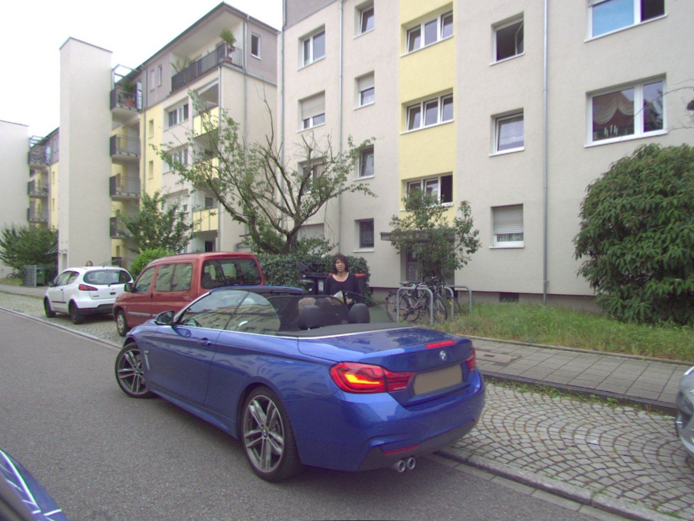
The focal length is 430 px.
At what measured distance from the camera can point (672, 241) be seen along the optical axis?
7.18m

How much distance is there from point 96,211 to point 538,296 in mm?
29372

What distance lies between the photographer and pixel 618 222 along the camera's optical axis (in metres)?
8.13

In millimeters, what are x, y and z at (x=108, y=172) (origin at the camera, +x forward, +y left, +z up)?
(30928, 16713, 6035)

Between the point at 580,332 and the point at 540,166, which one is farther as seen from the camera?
the point at 540,166

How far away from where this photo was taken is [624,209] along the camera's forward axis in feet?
25.9

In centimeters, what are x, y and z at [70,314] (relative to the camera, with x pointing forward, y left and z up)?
(1216, 757, -143)

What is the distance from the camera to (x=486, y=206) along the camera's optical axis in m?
13.1

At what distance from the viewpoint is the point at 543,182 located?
39.4 ft

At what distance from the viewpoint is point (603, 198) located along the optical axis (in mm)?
9091

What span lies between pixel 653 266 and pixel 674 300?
0.81 metres

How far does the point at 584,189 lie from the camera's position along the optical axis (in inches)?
444

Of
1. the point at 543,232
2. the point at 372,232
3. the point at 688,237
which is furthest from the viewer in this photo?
the point at 372,232

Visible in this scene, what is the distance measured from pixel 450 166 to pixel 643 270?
7.33 metres

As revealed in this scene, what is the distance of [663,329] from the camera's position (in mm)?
7171

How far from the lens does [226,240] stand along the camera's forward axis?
23.8 m

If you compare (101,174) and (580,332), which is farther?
(101,174)

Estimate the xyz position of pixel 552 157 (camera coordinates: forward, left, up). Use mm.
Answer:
(11862, -5731, 2795)

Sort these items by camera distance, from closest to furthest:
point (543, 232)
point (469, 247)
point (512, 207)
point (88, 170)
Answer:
point (469, 247)
point (543, 232)
point (512, 207)
point (88, 170)

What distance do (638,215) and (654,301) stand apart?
60.6 inches

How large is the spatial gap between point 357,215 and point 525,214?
21.4 feet

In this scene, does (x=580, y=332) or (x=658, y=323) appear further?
(x=658, y=323)

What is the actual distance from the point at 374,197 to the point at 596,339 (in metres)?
10.4
